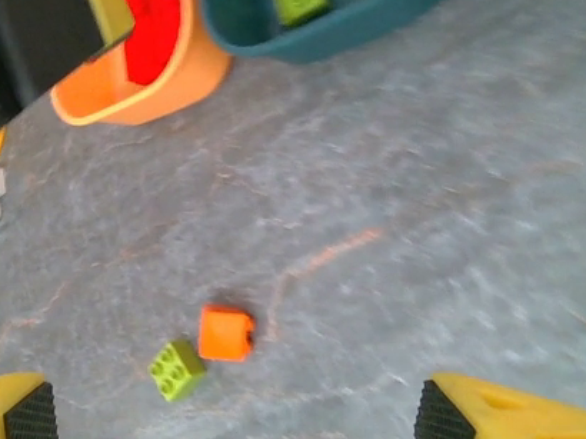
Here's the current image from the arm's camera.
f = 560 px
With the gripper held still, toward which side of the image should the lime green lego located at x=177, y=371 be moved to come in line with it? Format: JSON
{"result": "right"}
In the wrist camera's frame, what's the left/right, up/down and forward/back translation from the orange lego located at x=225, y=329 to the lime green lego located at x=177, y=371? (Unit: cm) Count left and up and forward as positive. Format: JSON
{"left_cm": 3.5, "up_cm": -3.6, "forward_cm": 2.3}
